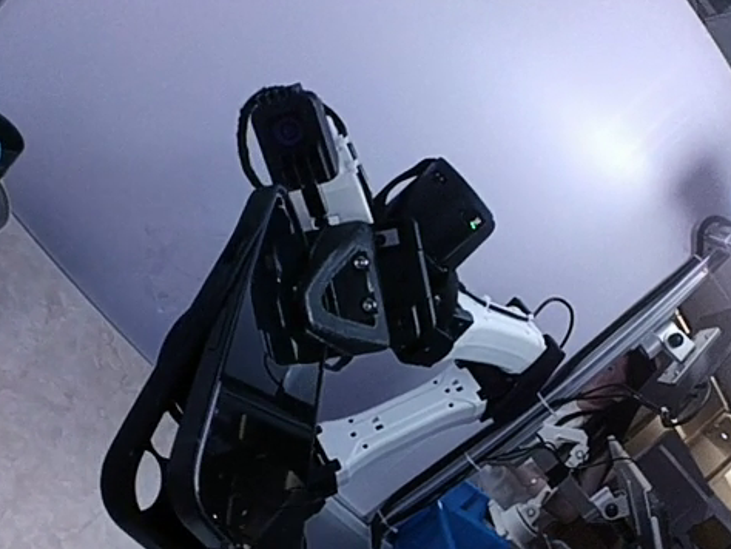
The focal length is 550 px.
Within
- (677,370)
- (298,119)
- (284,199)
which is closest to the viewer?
(284,199)

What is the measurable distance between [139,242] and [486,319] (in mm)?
502

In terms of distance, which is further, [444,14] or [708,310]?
[708,310]

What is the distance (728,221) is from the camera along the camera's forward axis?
0.691 metres

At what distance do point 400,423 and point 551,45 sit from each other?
531 mm

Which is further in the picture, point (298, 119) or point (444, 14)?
point (444, 14)

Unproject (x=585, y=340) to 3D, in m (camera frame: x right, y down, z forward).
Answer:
(0.336, 0.098, 0.784)

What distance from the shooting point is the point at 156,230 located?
0.723m

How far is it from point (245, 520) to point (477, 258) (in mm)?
652

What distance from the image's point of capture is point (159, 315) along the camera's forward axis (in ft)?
2.473

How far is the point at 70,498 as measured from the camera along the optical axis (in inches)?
16.37

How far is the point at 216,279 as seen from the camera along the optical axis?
164mm

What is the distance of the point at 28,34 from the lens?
2.100 ft

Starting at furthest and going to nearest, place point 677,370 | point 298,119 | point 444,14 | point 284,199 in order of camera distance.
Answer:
point 677,370 → point 444,14 → point 298,119 → point 284,199

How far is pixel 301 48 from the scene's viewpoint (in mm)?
668

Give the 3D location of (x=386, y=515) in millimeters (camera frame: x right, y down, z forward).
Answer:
(33, 393, 831)

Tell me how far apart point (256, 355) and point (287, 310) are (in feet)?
0.121

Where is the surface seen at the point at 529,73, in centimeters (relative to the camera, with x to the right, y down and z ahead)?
(22.0, -27.4, 68.3)

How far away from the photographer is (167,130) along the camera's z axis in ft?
2.258

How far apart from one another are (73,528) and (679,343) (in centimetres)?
82.5

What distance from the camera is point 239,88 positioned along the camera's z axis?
0.679m

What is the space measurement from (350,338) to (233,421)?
0.108 metres

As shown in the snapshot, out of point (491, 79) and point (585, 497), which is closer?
point (491, 79)
